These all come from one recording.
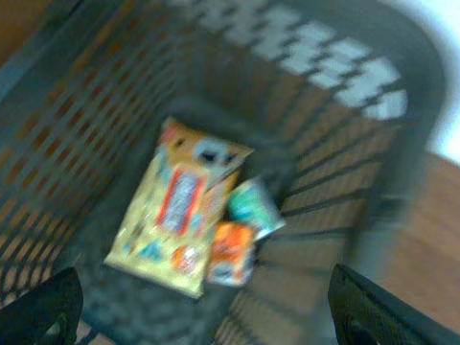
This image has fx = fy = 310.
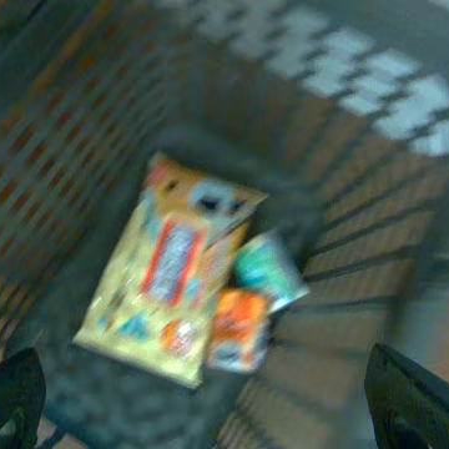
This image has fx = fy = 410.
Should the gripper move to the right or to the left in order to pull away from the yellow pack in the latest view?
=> right
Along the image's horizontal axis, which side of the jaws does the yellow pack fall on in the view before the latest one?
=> left
